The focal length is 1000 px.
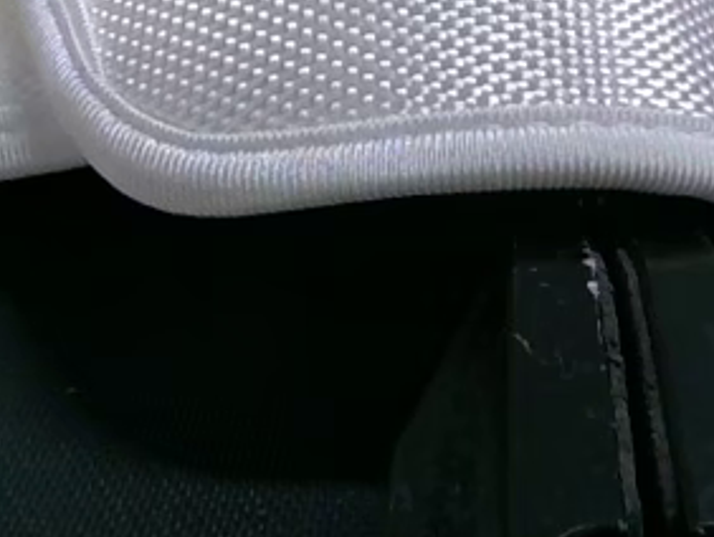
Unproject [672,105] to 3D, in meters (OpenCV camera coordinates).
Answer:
(0.026, -0.013, 0.079)

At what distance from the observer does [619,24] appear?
0.269 ft

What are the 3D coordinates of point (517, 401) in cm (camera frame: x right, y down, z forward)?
(1.0, 0.8, 6.3)

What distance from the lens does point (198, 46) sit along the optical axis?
8.9cm

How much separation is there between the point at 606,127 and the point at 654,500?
2.9cm

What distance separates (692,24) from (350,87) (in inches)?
1.27

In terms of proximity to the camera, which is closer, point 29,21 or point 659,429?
point 659,429

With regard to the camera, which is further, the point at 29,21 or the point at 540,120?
the point at 29,21

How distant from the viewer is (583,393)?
0.206 feet

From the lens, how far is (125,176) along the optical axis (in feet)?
0.291

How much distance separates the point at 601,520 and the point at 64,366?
70 millimetres

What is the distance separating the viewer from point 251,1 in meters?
0.089

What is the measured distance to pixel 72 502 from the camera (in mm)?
102

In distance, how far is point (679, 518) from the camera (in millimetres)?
58

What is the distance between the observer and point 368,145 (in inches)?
3.10

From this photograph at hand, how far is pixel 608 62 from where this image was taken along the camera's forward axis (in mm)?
79

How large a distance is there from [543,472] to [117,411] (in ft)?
0.196

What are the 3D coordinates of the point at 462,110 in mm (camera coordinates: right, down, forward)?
(8, -12, 77)
